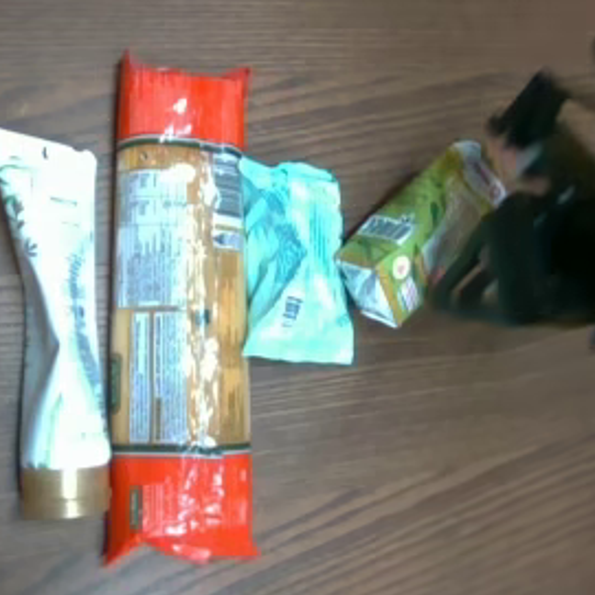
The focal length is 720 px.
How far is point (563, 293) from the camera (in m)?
0.37
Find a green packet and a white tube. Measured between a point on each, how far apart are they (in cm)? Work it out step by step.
Green packet: at (398, 253), depth ≈ 45.0 cm
White tube: at (47, 174), depth ≈ 39.9 cm
Difference across the image ≈ 21.2 cm
Depth difference = 45.0 − 39.9 = 5.1 cm
Distance = √(difference across the image² + depth difference²) = √(21.2² + 5.1²) = 21.8 cm
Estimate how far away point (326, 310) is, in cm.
44.6
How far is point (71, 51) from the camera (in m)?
0.45
